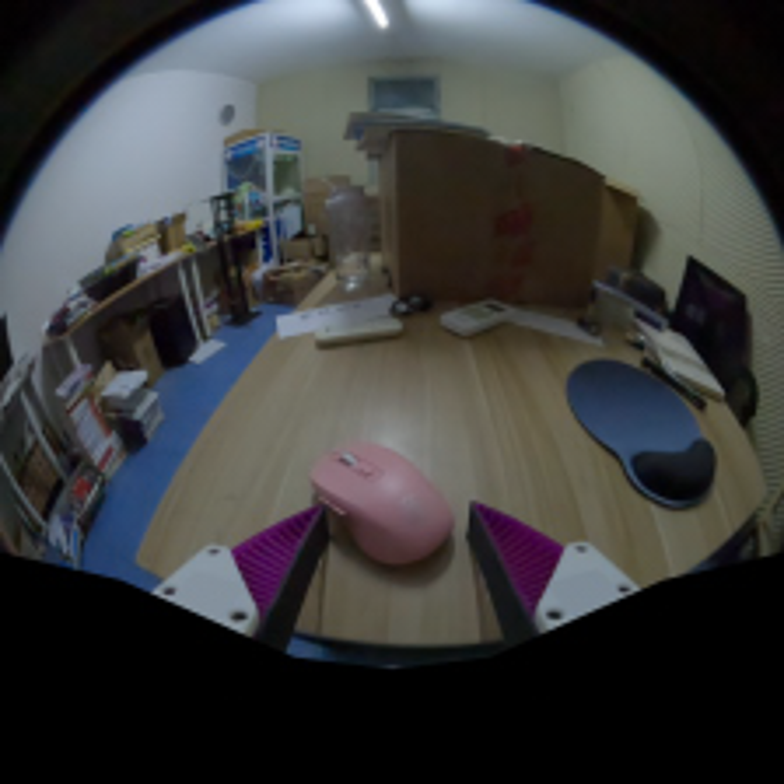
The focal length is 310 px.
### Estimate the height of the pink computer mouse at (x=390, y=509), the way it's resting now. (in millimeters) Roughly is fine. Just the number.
41

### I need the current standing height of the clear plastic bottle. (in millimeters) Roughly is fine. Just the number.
193

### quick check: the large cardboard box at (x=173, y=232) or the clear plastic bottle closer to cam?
clear plastic bottle

